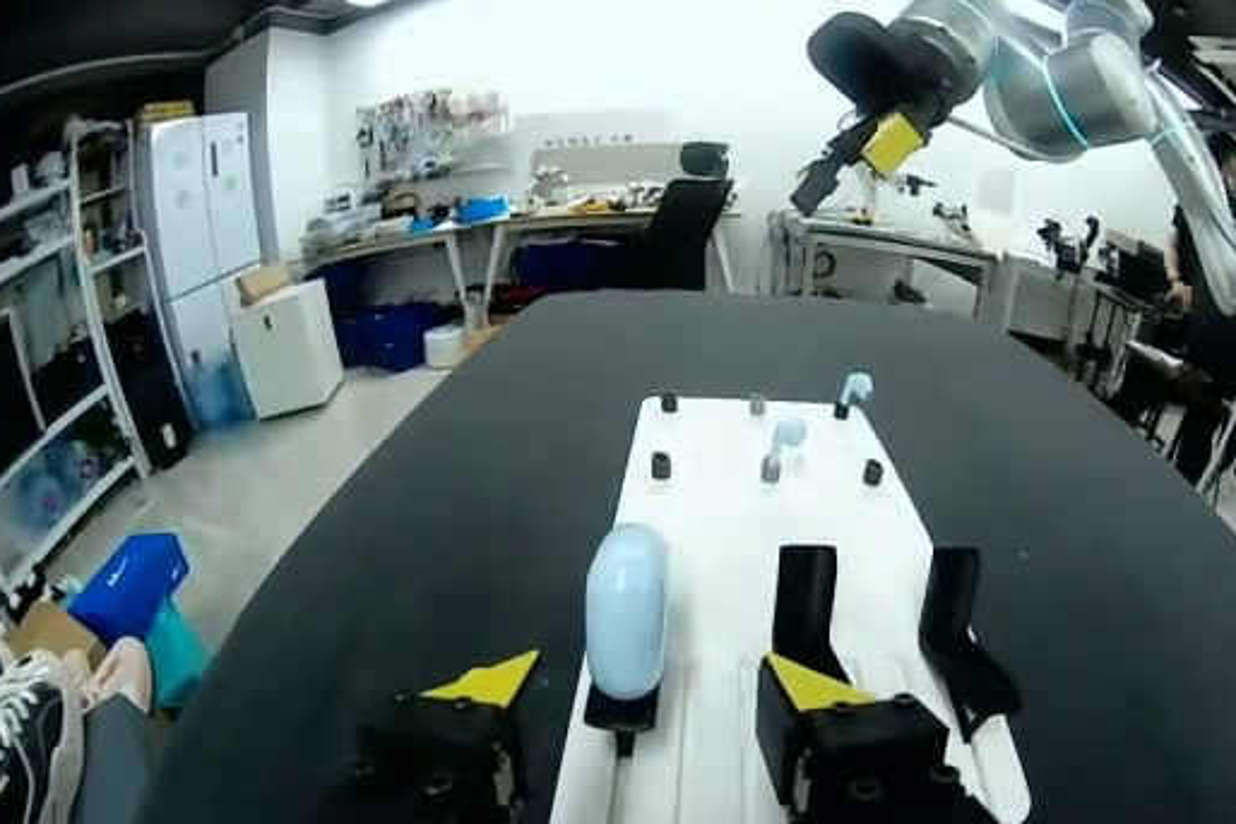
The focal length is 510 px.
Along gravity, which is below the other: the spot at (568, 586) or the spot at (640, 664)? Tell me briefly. It's the spot at (568, 586).
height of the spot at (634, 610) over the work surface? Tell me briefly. Its height is 2.2 inches.
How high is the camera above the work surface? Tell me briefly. The camera is at 6.5 inches.
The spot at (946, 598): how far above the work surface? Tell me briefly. Its height is 1.4 inches.
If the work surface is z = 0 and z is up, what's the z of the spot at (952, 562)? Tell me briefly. Its height is 1.8 inches.
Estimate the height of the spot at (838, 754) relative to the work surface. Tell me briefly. Its height is 3.5 inches.
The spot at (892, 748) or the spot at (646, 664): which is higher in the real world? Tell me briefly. The spot at (892, 748) is higher.
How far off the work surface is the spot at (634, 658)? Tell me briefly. Its height is 1.8 inches.
